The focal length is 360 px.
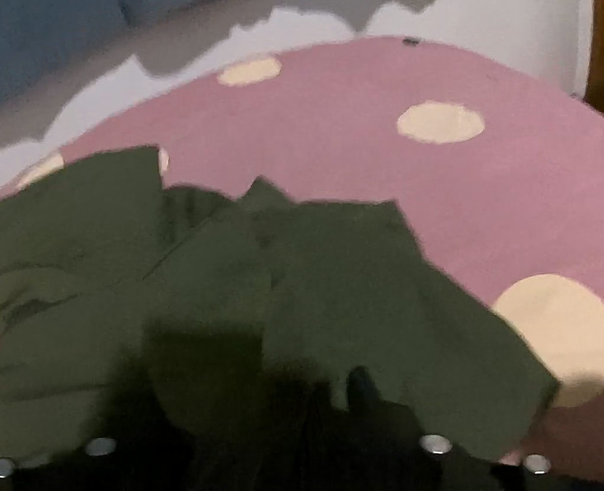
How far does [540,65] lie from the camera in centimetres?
121.0

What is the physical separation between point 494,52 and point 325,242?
4.292 feet

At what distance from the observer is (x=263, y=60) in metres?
0.56

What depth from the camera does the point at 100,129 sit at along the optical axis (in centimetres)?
49.9

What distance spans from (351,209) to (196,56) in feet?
2.07

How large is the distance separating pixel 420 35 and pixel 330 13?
314mm

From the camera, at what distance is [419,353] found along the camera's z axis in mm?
166

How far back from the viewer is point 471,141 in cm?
35.3

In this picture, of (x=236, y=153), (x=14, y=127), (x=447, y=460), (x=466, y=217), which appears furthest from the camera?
(x=14, y=127)

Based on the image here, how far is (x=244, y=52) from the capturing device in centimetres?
73.8

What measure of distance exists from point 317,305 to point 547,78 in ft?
5.91

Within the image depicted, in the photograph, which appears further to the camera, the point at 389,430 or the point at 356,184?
the point at 356,184

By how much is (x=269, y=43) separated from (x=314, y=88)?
377 millimetres

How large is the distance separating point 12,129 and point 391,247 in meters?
0.79

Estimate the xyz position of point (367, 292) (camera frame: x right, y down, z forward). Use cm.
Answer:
(3.5, 2.4, 18.8)

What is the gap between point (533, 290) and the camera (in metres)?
0.21

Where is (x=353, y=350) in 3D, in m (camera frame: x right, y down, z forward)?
(0.025, 0.049, 0.166)

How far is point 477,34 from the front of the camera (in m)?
0.99

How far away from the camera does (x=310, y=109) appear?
0.44 meters

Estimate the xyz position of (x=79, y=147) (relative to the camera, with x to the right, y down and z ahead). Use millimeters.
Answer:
(-339, -163, 474)

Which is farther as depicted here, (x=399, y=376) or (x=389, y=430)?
(x=399, y=376)

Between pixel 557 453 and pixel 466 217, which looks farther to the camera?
pixel 466 217

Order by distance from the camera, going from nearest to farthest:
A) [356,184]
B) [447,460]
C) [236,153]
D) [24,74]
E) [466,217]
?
[447,460]
[466,217]
[356,184]
[236,153]
[24,74]
